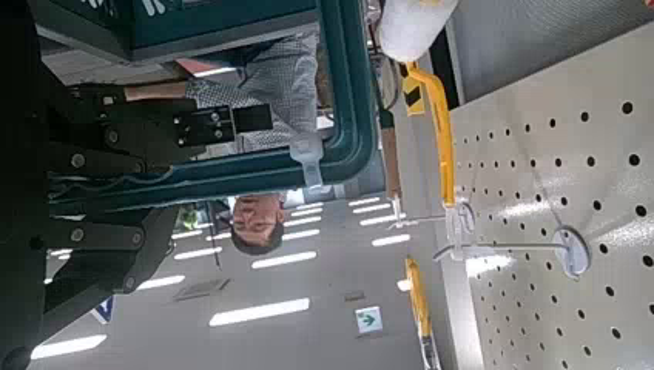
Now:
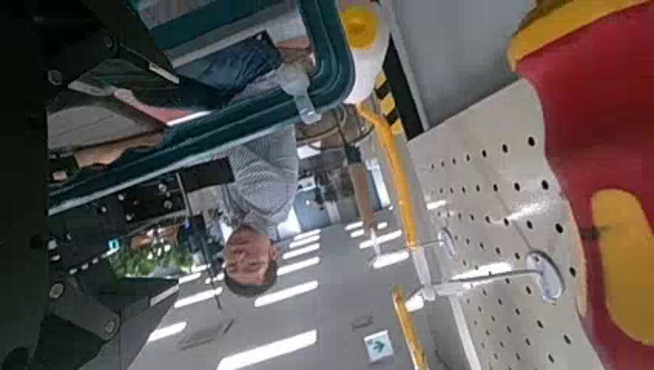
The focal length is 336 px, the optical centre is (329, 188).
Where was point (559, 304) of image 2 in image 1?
[581, 280]
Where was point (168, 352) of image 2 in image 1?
[166, 301]
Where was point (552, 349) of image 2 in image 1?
[563, 323]
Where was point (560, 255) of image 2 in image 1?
[592, 232]
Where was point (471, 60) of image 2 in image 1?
[526, 33]
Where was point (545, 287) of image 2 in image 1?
[569, 263]
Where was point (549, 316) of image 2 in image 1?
[567, 292]
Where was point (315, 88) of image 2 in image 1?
moved
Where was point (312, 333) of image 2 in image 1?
[305, 300]
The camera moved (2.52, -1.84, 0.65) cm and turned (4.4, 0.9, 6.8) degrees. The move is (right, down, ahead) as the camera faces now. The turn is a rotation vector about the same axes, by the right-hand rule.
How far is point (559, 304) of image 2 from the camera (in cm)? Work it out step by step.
Same point in image 1: (581, 280)
Lens distortion: small
Without the rotation = (581, 280) rotated by (-4.4, -0.9, -6.8) degrees = (589, 276)
Disparity in x = 589 - 559 = 30 px
Pixels from centre = 589 - 329 = 260 px
Depth = (focal length * move right - pixels from centre * move ahead) / disparity = (336 * 2.52 - 260 * 0.65) / 30 = (846.72 - 169) / 30 = 677.72 / 30 = 22.6 cm
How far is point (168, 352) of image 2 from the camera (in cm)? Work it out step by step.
Same point in image 1: (166, 301)
Lens distortion: small
Without the rotation = (166, 301) rotated by (-4.4, -0.9, -6.8) degrees = (171, 351)
Disparity in x = 171 - 168 = 3 px, too small to triangulate
Depth ~ 415.8 cm
